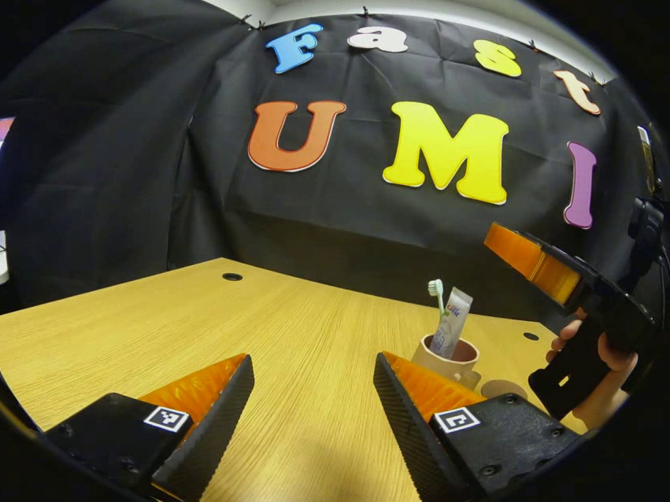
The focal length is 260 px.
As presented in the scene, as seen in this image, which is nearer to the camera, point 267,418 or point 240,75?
point 267,418

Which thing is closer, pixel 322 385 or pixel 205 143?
pixel 322 385

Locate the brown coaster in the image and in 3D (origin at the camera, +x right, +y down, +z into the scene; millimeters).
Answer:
(503, 388), at (262, 233, 264)

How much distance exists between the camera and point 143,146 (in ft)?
1.718

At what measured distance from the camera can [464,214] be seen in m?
0.615

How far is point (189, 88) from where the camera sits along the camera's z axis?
0.582m

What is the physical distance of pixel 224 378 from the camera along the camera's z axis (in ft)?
0.334

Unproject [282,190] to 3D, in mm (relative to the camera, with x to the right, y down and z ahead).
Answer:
(-151, -199, 698)

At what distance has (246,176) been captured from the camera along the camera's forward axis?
2.338ft

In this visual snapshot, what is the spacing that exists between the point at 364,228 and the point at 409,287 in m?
0.226

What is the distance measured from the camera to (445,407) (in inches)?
3.11

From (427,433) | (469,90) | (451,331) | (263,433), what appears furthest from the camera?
(469,90)

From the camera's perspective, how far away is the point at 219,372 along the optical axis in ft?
0.347

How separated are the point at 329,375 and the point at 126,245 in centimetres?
69.0

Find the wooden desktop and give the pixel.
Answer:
(149, 330)

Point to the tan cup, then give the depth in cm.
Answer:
(445, 357), 23.5 cm

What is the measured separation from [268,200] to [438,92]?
25.80 inches

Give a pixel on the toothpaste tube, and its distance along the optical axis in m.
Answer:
(453, 322), 0.232 m

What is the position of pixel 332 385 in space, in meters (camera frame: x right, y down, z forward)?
(-0.001, 0.188, 0.269)

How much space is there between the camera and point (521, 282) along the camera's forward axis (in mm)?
612

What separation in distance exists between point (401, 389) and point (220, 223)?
0.775 meters
